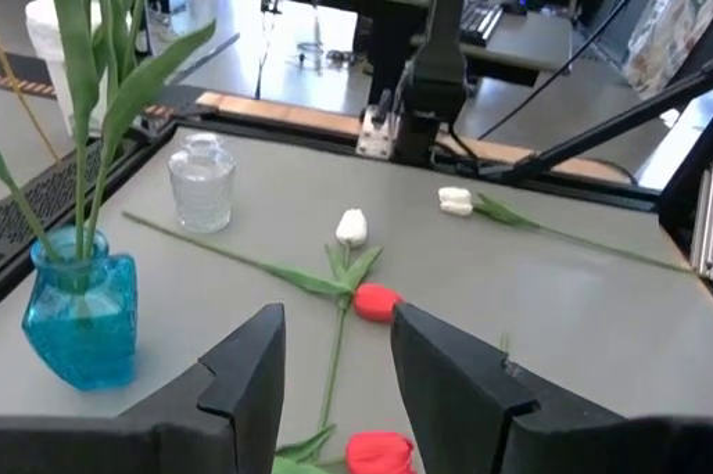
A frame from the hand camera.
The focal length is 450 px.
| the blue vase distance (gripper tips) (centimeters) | 23.5 |
